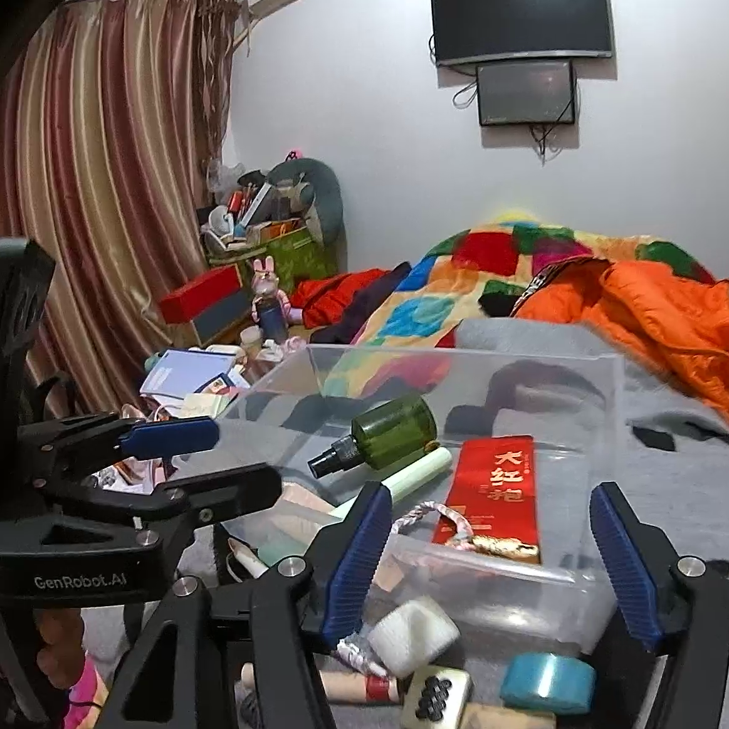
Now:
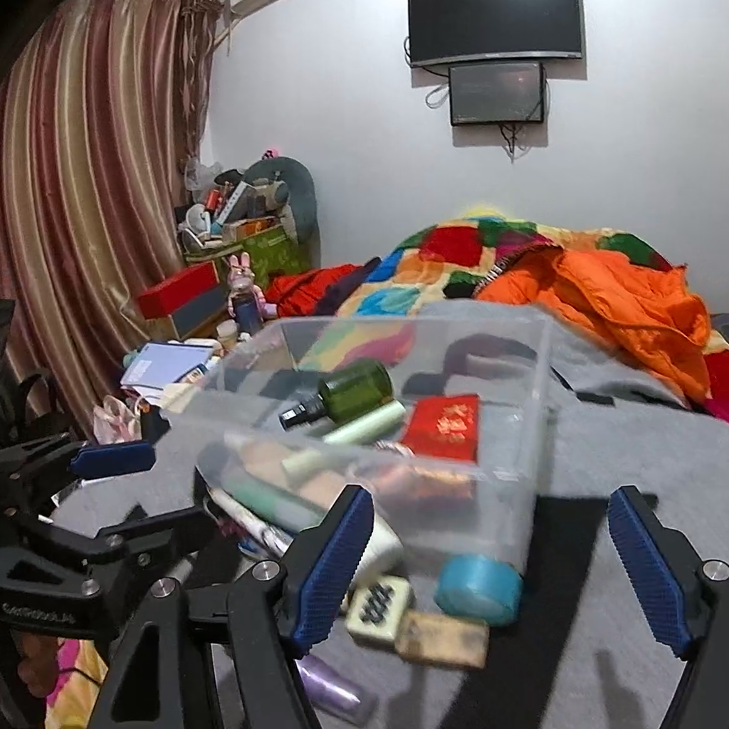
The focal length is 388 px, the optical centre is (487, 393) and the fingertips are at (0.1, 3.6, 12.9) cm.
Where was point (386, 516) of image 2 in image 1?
[440, 597]
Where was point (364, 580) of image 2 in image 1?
[419, 671]
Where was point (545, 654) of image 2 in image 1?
out of view
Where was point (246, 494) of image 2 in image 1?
[274, 555]
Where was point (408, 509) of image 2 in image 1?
[465, 591]
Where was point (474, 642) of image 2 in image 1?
out of view
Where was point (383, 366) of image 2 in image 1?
[425, 401]
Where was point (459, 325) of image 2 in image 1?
[506, 353]
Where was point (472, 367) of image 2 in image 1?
[522, 400]
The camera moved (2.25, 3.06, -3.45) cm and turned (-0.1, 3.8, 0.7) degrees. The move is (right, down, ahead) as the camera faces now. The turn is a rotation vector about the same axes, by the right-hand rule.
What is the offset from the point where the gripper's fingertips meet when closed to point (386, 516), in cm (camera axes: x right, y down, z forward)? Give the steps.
Match in image 1: (440, 597)
Lens distortion: too large to triangulate
Estimated depth ≈ 19.5 cm
Right of the camera ≈ -5.4 cm
Down from the camera ≈ 6.5 cm
Offset = (right, down, depth) - fingertips = (-5.4, 6.5, 19.5) - (0.1, 3.6, 12.9) = (-5.5, 2.9, 6.6) cm
Would closing now pinch that exact spot? no
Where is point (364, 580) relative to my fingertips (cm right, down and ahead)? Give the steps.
Match in image 1: (419, 671)
Lens distortion: too large to triangulate
Estimated depth ≈ 16.6 cm
Right of the camera ≈ -6.0 cm
Down from the camera ≈ 9.0 cm
Offset = (right, down, depth) - fingertips = (-6.0, 9.0, 16.6) - (0.1, 3.6, 12.9) = (-6.1, 5.4, 3.7) cm
Would closing now pinch that exact spot? no
